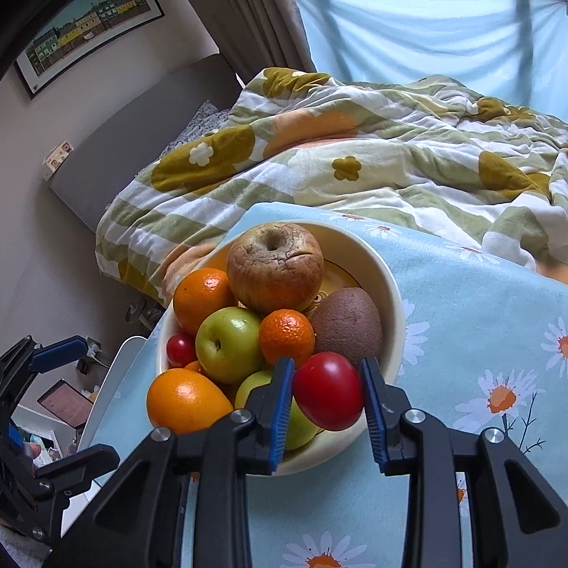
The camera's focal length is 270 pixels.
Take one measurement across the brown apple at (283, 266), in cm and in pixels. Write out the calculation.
True size ≈ 6.6 cm
Edge pixels: (227, 272), (323, 262)
Size in the image = √((323 - 227)² + (272 - 262)²) = 97 px
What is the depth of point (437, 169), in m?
0.497
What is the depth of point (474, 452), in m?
0.063
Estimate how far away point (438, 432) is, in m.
0.069
